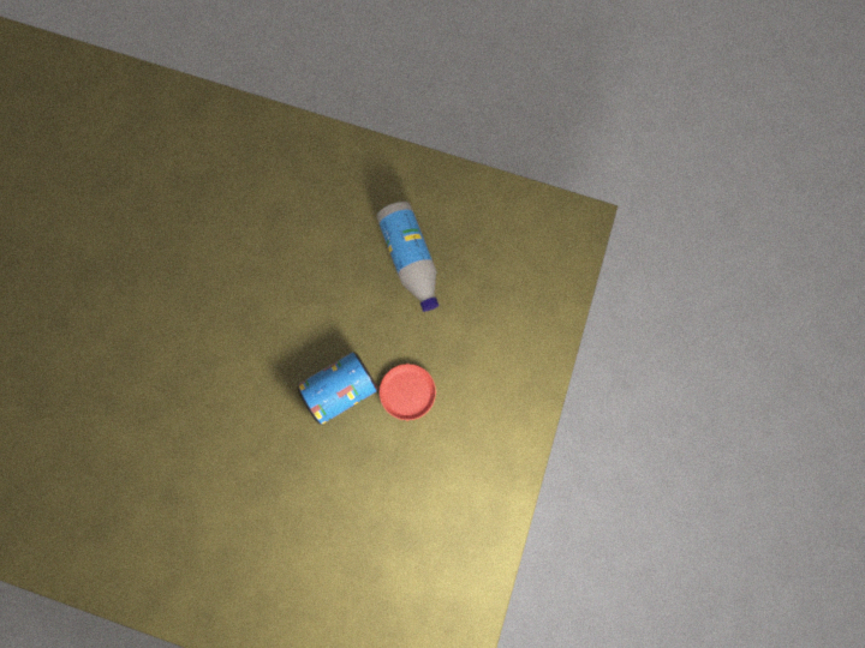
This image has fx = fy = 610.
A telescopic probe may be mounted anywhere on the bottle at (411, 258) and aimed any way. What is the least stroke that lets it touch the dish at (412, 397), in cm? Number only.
9
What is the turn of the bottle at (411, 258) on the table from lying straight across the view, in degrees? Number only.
70
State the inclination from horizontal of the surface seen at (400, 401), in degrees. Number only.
0
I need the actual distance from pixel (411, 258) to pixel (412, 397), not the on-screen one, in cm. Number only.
23
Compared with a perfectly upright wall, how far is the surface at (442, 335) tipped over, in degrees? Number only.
90
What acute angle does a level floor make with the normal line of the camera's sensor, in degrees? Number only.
76
